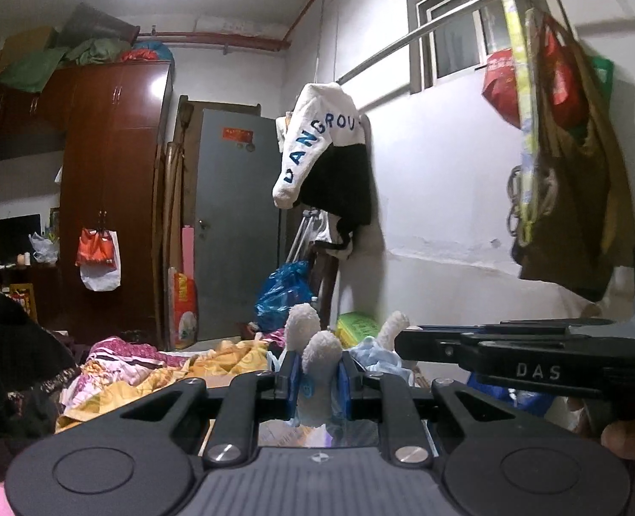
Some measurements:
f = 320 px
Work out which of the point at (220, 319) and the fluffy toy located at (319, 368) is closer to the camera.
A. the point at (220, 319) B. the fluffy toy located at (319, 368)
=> B
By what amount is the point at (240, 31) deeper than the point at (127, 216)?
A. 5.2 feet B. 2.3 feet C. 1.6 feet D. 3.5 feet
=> C
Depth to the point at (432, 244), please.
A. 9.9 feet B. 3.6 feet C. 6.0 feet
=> B
